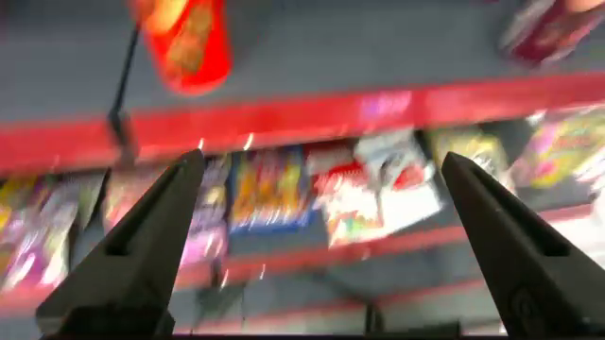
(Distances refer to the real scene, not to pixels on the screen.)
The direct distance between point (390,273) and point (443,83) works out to 83.1 centimetres.
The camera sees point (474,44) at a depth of 33.3 centimetres.
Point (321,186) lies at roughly 66.0 centimetres from the camera.
